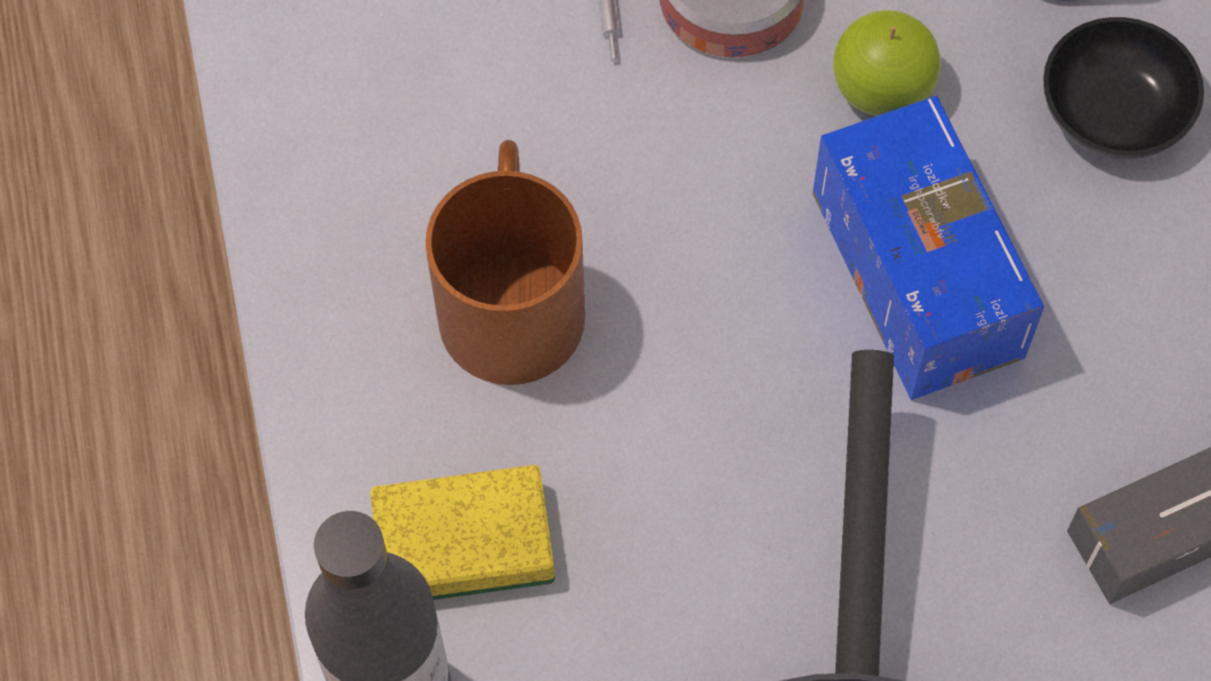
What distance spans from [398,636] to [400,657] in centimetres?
1.5

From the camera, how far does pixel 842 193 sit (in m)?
1.308

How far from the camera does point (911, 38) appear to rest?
1.350 m

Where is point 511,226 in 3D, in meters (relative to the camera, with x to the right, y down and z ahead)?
(-0.051, -0.062, 1.323)

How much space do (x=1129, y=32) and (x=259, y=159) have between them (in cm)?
50.1

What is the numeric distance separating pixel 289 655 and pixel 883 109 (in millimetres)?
956

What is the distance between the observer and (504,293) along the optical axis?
134.3cm

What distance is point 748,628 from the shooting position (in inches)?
49.85

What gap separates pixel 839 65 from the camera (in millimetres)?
1363

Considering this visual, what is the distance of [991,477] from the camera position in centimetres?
130.0

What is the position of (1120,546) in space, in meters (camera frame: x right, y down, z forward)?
(0.263, 0.105, 1.245)

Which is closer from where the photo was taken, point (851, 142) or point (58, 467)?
point (851, 142)

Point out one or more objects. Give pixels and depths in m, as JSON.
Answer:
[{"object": "bottle", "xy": [371, 608], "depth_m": 1.078}, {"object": "bowl", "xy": [1123, 87], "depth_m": 1.394}]

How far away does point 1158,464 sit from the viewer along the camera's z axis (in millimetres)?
1302

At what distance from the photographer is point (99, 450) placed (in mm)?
2195

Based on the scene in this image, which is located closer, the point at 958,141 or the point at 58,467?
the point at 958,141

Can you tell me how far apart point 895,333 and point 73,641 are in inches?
41.76
